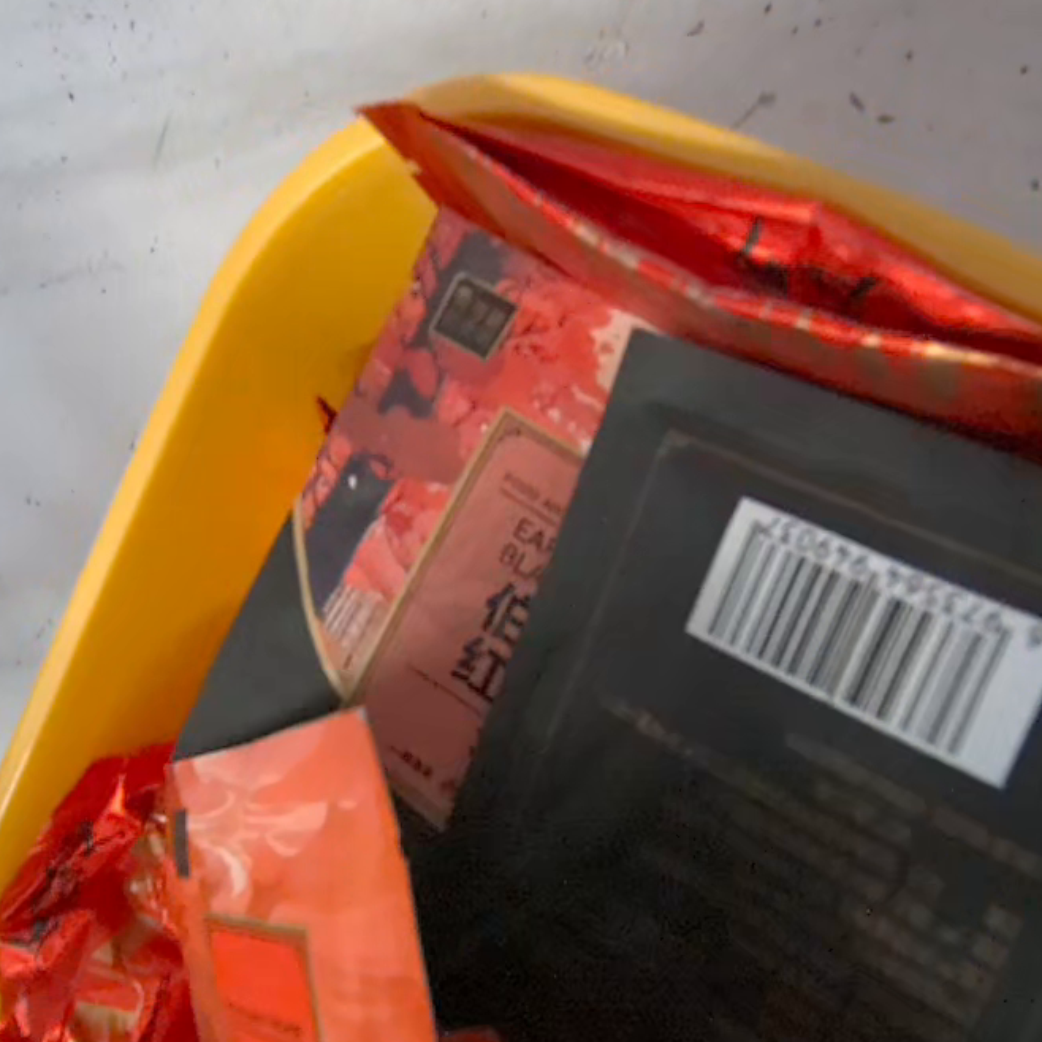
- the barcode at <935, 662> measured width: 1.6 centimeters
- camera-to-red sachet at <745, 266> distance: 12.2 centimeters
